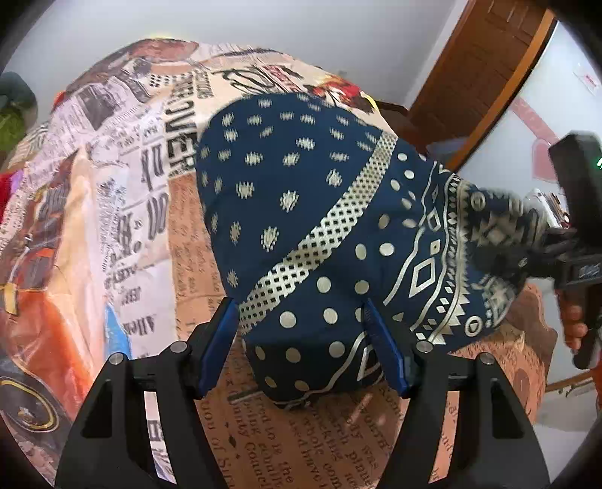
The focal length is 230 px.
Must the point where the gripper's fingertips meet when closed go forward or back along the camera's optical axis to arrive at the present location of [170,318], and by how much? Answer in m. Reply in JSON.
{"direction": "forward", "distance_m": 0.036}

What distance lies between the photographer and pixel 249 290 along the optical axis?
112mm

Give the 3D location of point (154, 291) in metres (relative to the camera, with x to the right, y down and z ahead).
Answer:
(-0.137, 0.046, 0.180)

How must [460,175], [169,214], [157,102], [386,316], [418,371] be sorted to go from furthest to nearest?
[460,175], [157,102], [169,214], [386,316], [418,371]

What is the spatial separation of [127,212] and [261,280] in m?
0.236

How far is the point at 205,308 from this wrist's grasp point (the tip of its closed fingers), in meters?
0.091

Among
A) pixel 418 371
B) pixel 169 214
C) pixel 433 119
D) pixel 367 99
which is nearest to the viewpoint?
pixel 418 371

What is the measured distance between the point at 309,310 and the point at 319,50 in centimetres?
171.4

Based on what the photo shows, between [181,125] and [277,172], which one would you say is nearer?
[277,172]

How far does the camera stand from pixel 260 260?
4.50 inches

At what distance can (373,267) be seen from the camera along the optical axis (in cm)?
11.3

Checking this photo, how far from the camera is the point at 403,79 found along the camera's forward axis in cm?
157.8

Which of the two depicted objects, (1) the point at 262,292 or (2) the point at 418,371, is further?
(1) the point at 262,292

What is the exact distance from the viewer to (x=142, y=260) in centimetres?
19.8

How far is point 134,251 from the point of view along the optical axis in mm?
205

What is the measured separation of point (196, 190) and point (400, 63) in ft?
6.945

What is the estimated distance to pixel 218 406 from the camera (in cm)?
12.0

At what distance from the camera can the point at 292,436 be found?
4.24 inches

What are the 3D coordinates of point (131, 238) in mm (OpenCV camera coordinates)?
(-195, -5, 213)

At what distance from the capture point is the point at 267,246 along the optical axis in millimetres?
115

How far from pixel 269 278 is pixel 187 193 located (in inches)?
7.06

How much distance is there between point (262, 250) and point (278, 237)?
0.011m

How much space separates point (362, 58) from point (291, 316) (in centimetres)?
193.5

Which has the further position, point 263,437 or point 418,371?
point 263,437

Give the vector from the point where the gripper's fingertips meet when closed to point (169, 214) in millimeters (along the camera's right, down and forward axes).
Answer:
(-143, -64, 90)

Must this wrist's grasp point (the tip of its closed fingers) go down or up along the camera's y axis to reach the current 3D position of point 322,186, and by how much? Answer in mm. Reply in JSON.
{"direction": "up", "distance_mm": 65}

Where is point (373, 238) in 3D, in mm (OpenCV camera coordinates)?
(38, -2, 119)
